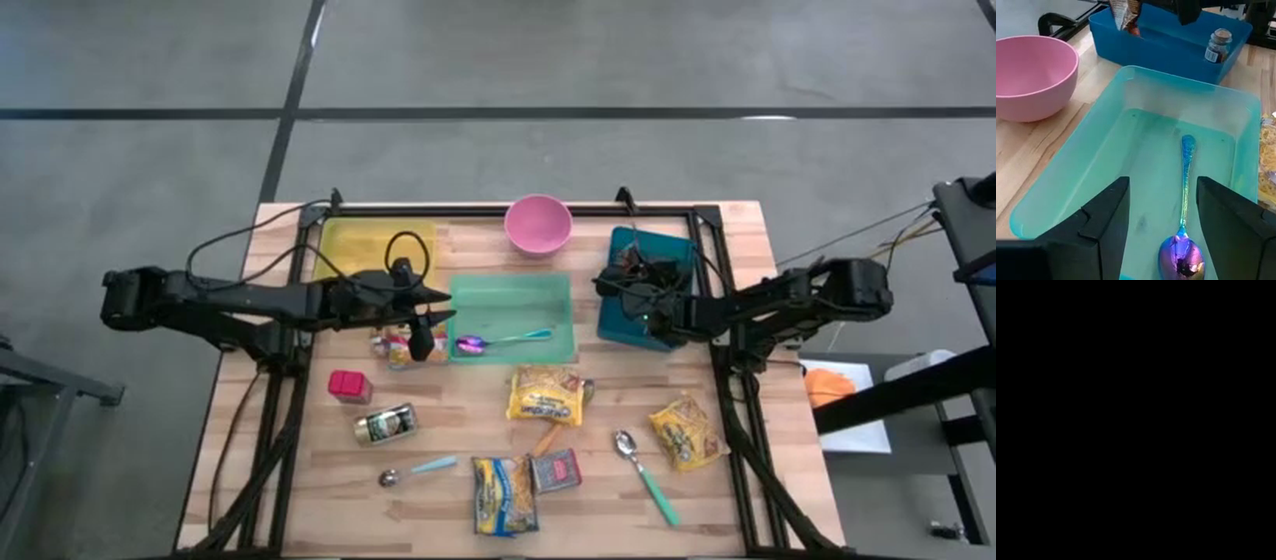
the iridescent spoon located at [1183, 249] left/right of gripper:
Right
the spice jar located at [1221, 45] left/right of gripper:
Right
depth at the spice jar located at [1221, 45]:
44.9 cm
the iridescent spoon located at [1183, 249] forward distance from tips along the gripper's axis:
8.4 cm
